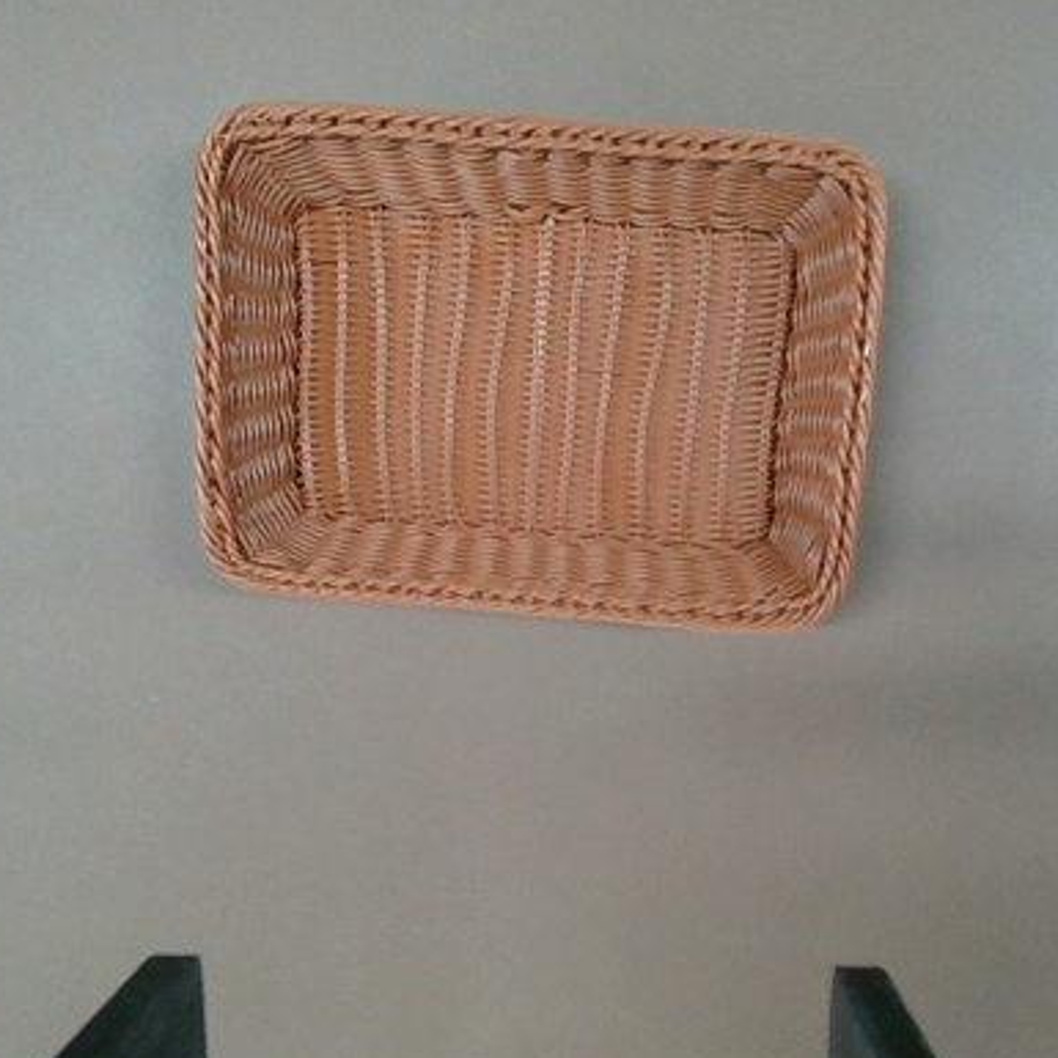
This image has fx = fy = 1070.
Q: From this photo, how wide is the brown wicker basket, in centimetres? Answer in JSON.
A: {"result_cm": 24.6}
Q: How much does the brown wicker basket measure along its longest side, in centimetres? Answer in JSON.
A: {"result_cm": 34.8}
